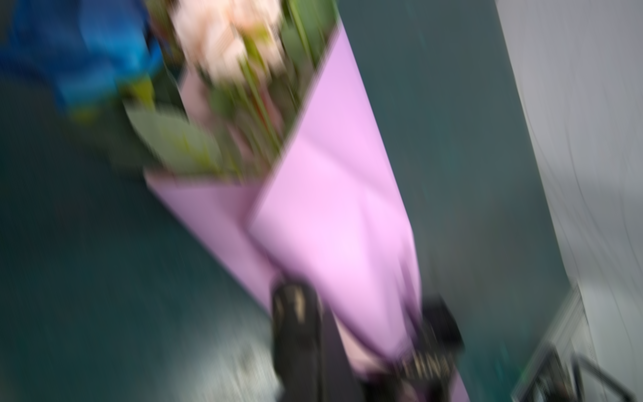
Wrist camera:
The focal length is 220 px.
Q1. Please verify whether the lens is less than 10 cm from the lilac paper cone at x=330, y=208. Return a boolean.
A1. false

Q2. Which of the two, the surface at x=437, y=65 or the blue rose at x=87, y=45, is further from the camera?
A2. the surface at x=437, y=65

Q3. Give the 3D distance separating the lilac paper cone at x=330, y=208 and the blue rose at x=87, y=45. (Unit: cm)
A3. 14.2 cm

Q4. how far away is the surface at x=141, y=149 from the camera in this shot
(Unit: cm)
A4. 13.9 cm

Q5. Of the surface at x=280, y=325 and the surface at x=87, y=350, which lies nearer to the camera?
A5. the surface at x=280, y=325

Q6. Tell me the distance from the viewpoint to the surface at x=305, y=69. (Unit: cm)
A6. 17.1 cm

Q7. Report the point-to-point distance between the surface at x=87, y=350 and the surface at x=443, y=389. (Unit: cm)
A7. 27.0 cm

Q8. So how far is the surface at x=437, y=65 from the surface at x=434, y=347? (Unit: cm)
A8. 36.0 cm

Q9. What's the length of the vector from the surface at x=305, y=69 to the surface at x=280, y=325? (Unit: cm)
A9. 16.1 cm

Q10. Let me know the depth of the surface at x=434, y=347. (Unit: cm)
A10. 20.4 cm

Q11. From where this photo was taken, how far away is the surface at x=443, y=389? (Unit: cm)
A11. 19.9 cm

